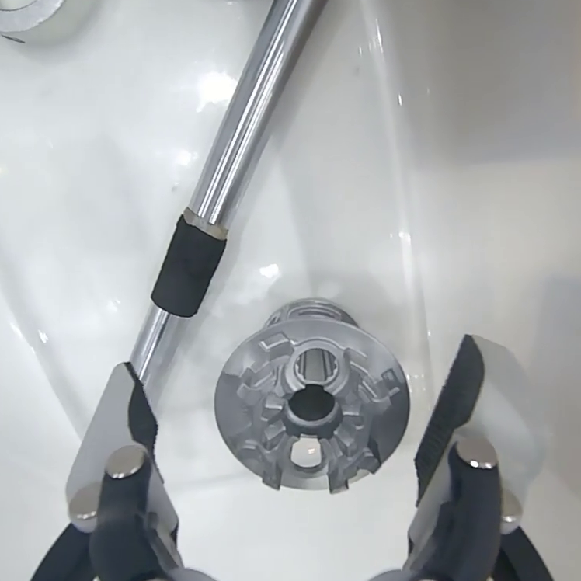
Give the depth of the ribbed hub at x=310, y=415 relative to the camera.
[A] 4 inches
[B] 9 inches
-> A
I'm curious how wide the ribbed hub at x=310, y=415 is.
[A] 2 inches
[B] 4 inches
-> A
